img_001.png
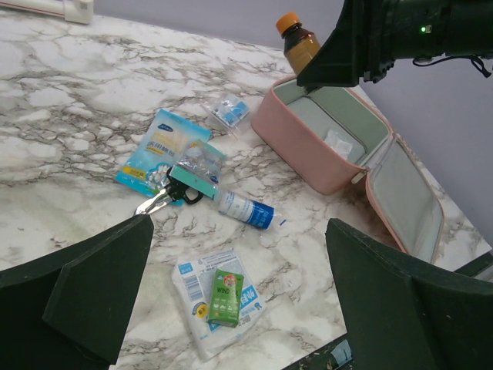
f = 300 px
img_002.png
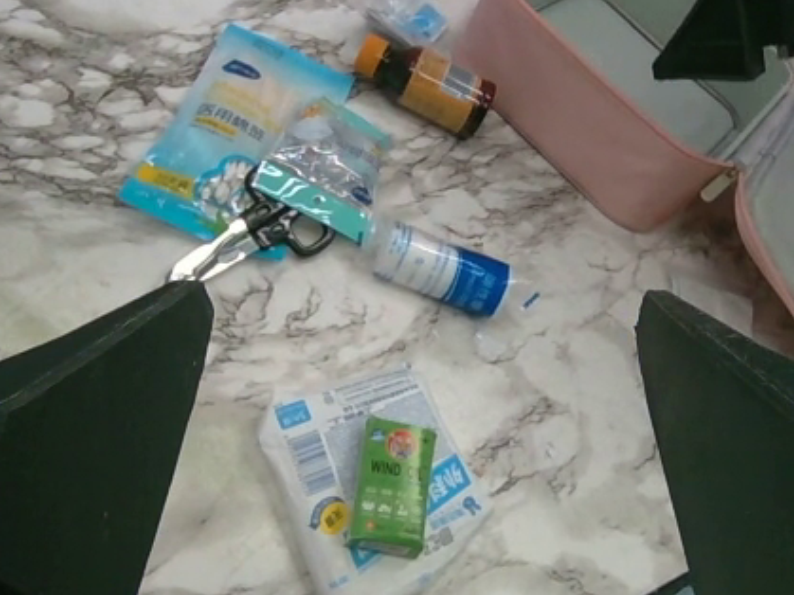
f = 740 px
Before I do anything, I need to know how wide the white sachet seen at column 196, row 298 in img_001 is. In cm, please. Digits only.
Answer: 8.8
